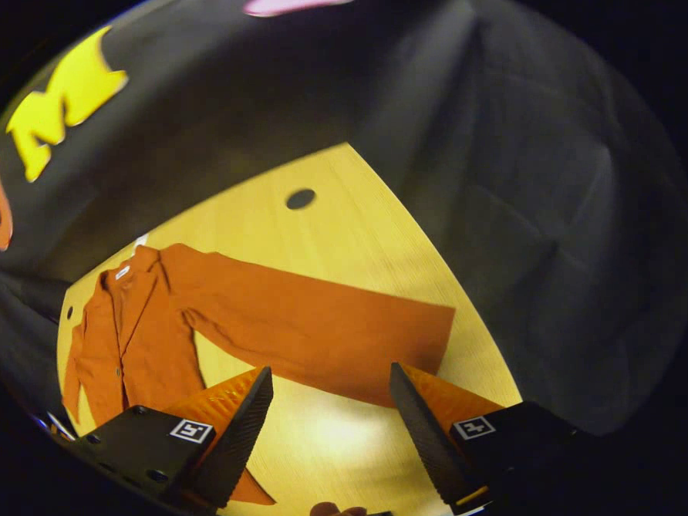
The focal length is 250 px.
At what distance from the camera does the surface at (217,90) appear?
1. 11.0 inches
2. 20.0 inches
1
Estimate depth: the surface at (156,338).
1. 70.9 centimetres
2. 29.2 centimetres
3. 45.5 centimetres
2
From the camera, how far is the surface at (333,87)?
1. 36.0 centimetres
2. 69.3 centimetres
1
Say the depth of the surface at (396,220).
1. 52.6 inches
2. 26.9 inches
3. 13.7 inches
3
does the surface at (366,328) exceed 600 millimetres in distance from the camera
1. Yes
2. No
2
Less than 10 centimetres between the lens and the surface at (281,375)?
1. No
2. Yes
1
